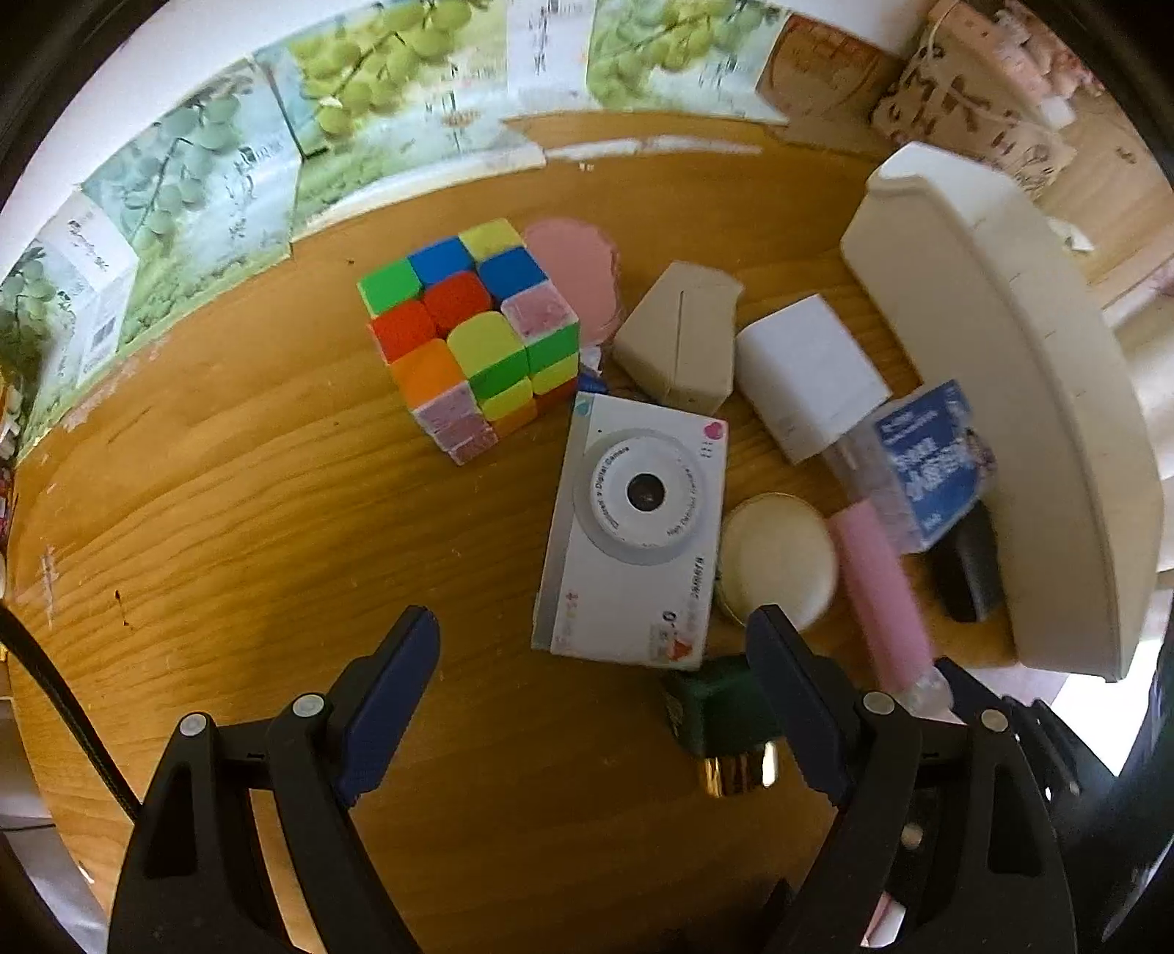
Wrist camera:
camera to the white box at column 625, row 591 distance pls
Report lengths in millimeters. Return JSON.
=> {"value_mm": 139}
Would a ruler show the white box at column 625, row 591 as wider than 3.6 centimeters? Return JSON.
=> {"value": true}
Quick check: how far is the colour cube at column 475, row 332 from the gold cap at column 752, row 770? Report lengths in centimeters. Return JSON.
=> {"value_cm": 15.4}
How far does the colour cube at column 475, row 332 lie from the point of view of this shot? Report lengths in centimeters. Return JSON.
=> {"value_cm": 11.6}
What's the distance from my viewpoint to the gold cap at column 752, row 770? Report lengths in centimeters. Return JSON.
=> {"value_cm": 11.4}
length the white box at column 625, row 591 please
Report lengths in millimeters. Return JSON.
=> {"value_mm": 86}
